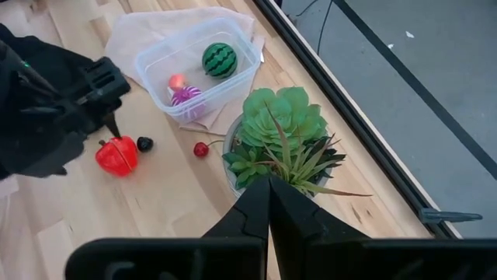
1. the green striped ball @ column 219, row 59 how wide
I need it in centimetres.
About 5.8 centimetres.
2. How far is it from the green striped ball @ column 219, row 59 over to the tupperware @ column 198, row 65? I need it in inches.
About 2.9 inches.
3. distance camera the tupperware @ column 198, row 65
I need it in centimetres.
About 47.0 centimetres.
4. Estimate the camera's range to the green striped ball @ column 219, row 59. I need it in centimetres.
About 41.3 centimetres.
